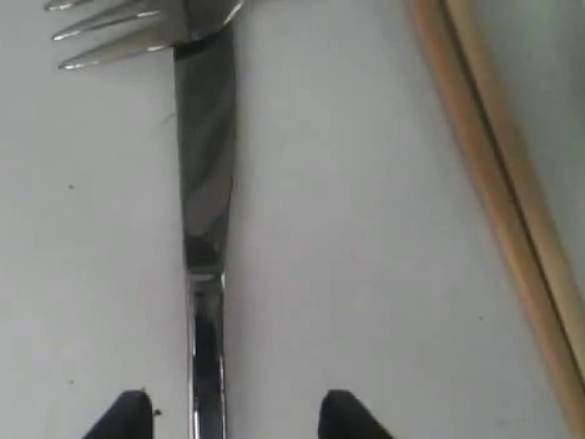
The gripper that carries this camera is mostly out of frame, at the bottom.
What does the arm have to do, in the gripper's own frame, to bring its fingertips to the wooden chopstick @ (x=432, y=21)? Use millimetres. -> right by 56, up by 77 and forward by 88
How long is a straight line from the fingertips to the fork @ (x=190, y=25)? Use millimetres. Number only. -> 115
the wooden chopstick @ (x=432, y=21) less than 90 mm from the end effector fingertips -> No.
